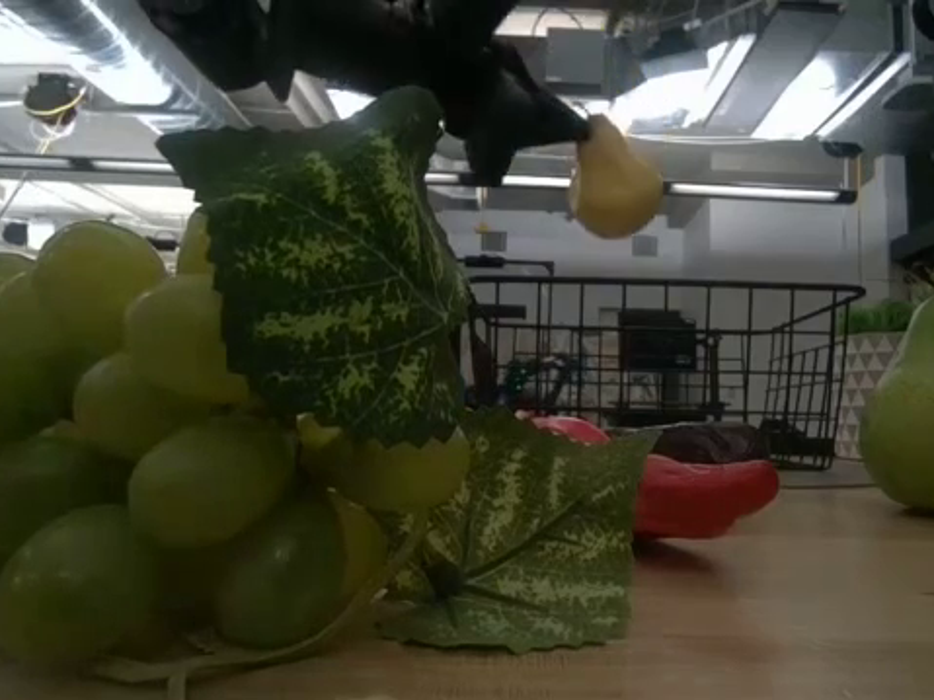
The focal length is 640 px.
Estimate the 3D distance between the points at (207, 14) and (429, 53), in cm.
12.3
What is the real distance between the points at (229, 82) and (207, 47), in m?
0.04
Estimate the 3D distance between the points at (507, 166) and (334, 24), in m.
0.13
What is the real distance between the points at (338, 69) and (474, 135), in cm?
9.0
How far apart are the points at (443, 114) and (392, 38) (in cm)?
5.6
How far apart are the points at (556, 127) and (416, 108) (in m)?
0.10
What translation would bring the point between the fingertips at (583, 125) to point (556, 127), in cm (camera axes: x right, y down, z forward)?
-2.1, 0.8, -1.9
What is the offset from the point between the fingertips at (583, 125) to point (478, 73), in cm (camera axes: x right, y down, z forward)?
-7.2, -0.9, -7.0
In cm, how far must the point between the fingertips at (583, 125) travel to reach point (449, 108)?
11.0
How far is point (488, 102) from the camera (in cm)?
36.9
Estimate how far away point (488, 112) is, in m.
0.37
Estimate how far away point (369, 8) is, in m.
0.37
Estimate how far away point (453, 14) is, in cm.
37.7
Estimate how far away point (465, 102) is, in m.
0.41
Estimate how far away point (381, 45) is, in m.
0.38
